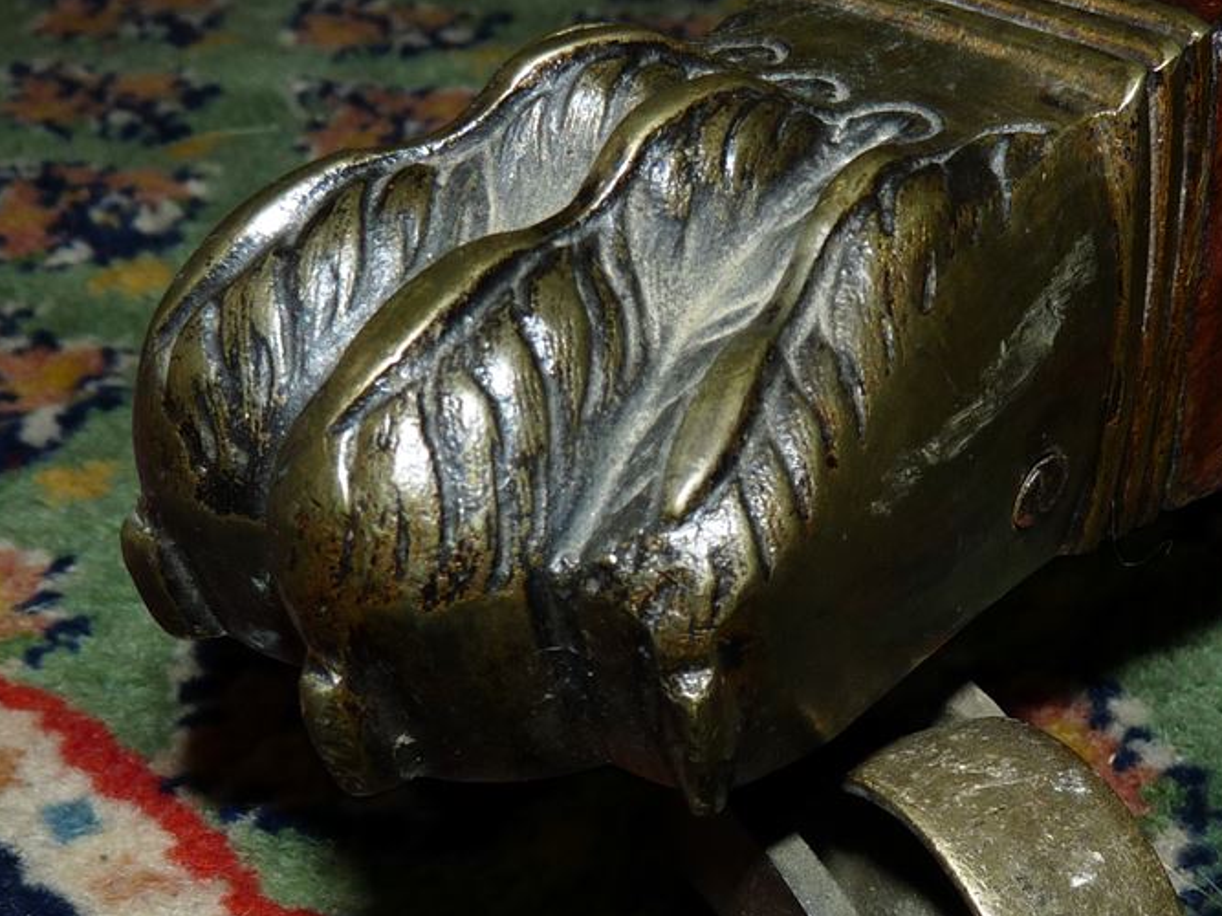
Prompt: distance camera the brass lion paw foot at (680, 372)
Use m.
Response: The depth is 0.221 m.

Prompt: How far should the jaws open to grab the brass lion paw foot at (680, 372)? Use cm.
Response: 5.2 cm wide.

